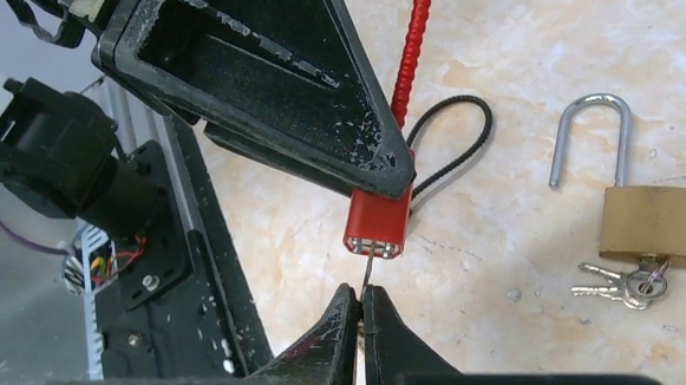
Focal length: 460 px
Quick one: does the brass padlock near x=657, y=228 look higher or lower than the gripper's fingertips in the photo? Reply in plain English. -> In the photo, the brass padlock near x=657, y=228 appears higher than the gripper's fingertips.
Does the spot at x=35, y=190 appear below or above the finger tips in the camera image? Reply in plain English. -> The spot at x=35, y=190 appears above the finger tips in the camera image.
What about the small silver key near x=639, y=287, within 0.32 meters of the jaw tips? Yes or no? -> yes
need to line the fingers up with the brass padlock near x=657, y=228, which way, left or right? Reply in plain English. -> To center on the brass padlock near x=657, y=228, the arm must translate right.
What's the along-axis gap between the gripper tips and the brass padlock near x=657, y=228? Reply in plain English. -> The axial distance from the jaws to the brass padlock near x=657, y=228 is 0.087 meters.
